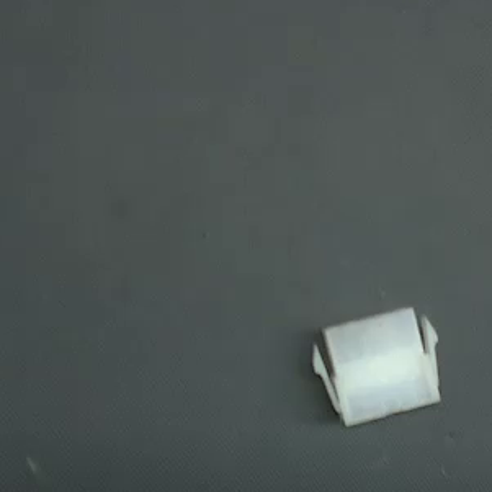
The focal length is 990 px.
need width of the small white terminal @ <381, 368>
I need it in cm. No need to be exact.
Maybe 3 centimetres.
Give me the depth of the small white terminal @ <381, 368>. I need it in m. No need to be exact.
0.24 metres from the camera.
